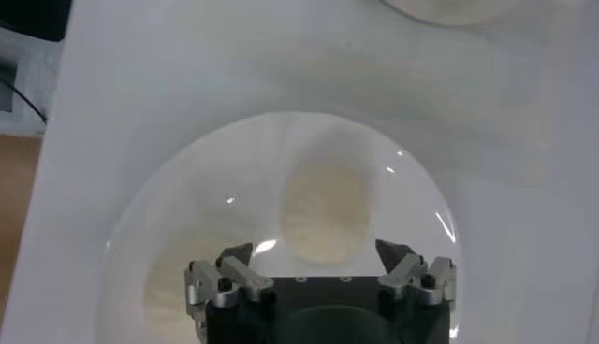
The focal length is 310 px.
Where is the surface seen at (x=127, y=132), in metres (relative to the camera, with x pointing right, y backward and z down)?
(-0.136, -0.240, -0.036)

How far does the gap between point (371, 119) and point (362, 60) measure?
55 mm

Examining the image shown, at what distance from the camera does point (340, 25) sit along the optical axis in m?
0.28

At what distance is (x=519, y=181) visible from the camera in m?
0.33

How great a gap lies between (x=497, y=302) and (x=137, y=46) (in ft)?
1.40

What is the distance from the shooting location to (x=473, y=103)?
1.033ft

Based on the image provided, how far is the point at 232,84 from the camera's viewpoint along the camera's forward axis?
258 mm

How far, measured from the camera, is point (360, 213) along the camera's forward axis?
0.28 metres

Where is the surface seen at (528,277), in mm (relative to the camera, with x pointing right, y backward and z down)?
(254, -342, 111)

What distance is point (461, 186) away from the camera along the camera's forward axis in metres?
0.32

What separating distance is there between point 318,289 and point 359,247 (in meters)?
0.14

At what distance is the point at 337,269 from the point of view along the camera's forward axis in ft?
0.92

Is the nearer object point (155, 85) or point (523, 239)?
point (155, 85)

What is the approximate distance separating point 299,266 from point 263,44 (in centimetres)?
19.6

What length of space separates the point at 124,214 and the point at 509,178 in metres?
0.37

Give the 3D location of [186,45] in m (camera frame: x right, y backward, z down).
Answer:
(-0.093, -0.248, -0.107)

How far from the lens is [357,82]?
0.28 m

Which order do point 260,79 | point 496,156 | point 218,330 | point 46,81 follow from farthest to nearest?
point 46,81, point 496,156, point 260,79, point 218,330

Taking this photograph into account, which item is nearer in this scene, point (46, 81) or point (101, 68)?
point (101, 68)

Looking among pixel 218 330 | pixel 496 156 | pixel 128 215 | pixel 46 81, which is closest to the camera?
pixel 218 330

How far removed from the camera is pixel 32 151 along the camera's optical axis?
0.88 metres

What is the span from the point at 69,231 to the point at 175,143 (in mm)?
103

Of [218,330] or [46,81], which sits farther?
[46,81]
